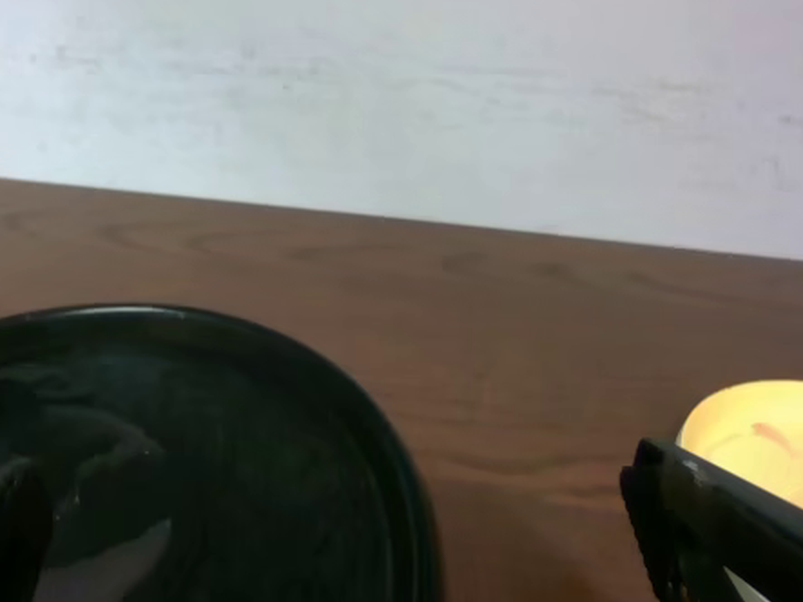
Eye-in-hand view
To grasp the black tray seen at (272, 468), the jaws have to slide left.
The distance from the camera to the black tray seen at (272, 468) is thirty-one centimetres.
